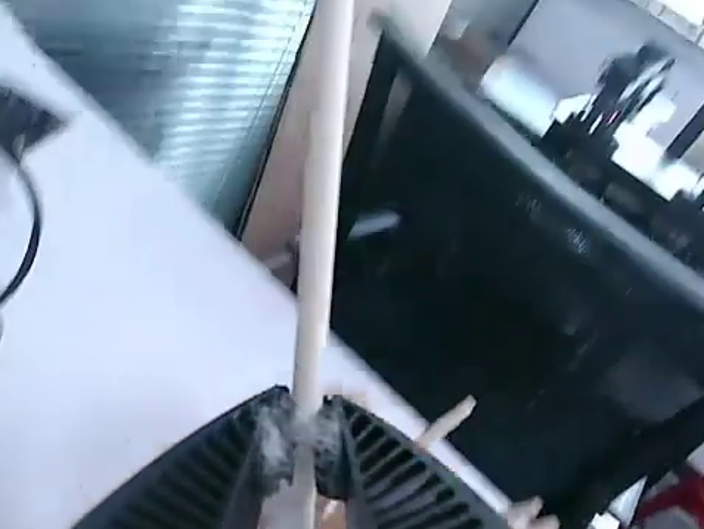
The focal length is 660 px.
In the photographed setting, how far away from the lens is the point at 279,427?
0.121 m

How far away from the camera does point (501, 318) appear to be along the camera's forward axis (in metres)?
0.677

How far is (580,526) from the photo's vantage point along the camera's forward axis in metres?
0.740

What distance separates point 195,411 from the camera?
1.390 feet

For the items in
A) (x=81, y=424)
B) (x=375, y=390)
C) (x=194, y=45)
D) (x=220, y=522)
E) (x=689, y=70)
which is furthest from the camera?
(x=689, y=70)

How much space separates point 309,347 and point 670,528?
1.638m

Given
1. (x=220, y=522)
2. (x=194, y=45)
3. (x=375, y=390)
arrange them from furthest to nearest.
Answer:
(x=194, y=45)
(x=375, y=390)
(x=220, y=522)

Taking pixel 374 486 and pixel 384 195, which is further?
pixel 384 195

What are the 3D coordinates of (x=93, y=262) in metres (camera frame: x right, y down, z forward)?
(-0.188, -0.002, 0.480)

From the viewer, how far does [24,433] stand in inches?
14.05

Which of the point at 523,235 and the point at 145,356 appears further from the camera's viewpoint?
the point at 523,235

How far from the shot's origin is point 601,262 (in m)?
0.550

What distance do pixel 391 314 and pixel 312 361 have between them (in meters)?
0.654

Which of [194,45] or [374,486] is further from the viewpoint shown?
[194,45]

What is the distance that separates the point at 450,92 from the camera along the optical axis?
1.929 feet

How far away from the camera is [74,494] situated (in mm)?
345

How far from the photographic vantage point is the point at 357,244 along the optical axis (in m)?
0.781

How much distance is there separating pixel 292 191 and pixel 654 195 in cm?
68.1

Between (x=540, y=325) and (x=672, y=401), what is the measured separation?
13.0cm

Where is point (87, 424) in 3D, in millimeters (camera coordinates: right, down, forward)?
(-154, 94, 382)

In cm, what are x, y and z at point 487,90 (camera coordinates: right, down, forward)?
(31.9, -40.7, 160.2)

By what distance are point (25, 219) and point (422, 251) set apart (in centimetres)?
38.9

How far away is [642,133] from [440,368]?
3.064ft
